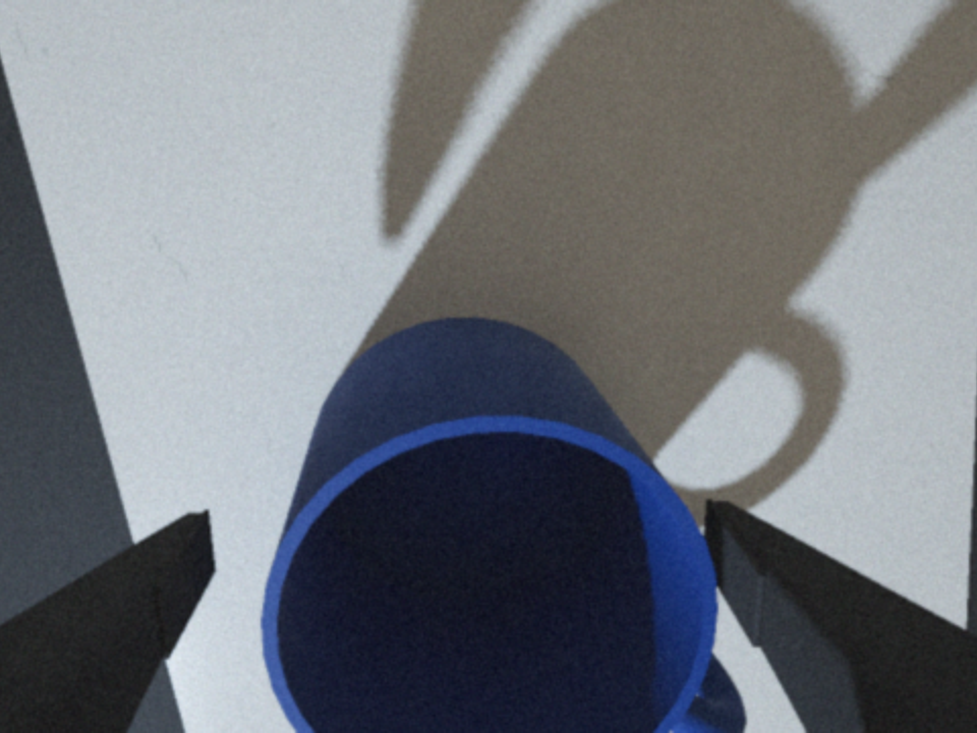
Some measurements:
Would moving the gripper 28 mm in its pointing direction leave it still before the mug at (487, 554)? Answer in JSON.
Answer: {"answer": true}
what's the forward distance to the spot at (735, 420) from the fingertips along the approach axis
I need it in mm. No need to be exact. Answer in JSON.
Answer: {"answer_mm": 69}
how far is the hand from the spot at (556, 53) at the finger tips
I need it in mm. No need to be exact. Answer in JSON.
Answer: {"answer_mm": 125}
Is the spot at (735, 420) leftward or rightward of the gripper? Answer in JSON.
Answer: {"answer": "right"}
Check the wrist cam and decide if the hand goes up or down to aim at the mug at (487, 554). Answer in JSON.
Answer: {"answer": "down"}
